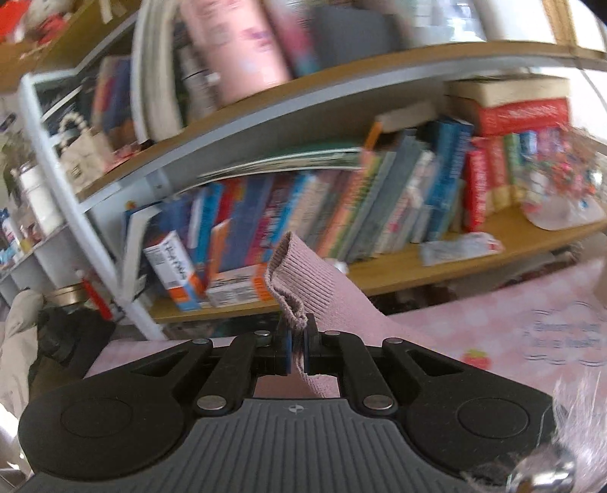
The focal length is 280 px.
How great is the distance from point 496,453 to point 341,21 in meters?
0.33

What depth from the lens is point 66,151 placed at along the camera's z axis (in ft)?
1.14

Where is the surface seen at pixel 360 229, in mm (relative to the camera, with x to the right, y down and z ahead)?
(101, -36, 417)

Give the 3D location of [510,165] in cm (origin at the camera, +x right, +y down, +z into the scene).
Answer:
(37.2, -15.0, 36.4)

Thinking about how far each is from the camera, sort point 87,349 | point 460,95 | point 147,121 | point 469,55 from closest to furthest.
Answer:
point 469,55 < point 147,121 < point 460,95 < point 87,349

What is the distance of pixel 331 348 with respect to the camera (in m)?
0.09

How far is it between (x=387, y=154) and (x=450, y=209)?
129mm

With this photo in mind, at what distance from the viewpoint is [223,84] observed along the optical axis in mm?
268

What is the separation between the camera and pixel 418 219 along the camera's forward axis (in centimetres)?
40.0

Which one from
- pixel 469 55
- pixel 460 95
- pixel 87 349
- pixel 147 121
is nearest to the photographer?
pixel 469 55

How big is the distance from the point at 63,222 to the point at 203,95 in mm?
399

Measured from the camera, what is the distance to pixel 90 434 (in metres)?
0.04

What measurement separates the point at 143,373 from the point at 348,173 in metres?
0.37

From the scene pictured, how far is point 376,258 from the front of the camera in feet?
1.42

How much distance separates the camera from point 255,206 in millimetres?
424

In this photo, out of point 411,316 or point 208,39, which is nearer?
point 208,39

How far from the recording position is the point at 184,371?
6.8 cm

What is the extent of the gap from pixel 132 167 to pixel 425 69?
0.44 metres

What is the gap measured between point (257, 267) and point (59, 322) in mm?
558

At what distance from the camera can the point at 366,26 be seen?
0.712ft

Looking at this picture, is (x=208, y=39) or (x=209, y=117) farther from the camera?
(x=209, y=117)

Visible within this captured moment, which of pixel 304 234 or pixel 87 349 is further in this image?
pixel 87 349

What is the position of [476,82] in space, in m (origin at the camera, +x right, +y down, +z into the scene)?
(0.255, -0.238, 0.279)
